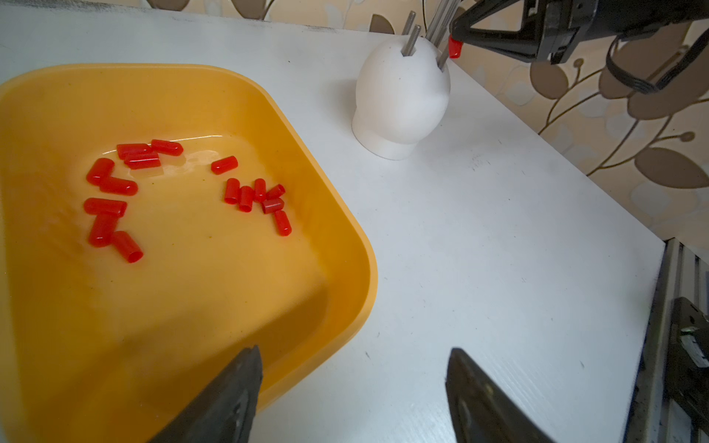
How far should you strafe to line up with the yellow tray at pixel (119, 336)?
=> Looks like 5.7in left.
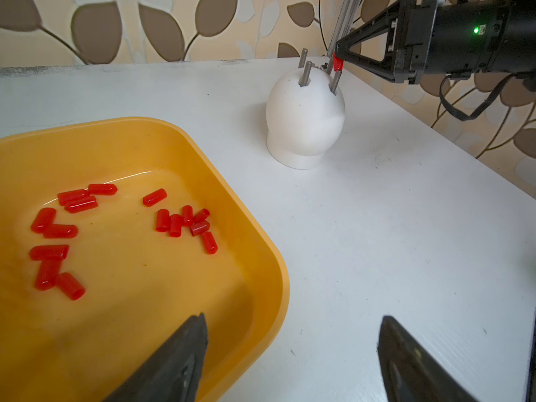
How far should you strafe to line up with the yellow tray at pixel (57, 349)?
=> Looks like 6.6in left.
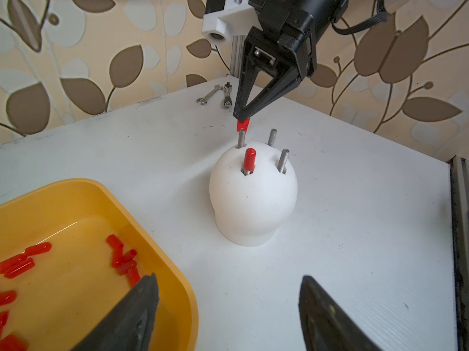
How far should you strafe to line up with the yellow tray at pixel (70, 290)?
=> Looks like 6.9in left.
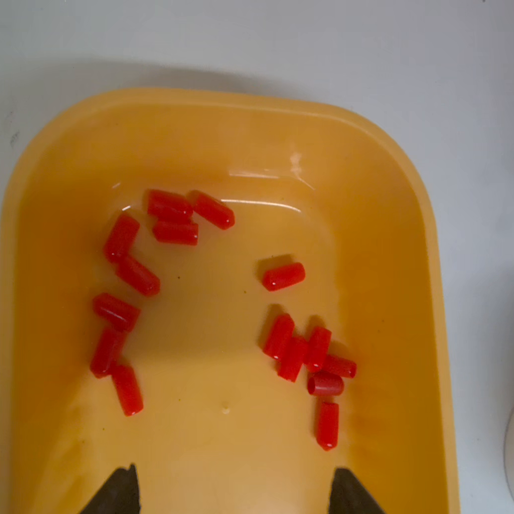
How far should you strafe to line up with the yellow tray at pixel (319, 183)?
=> Looks like 1.8in right.
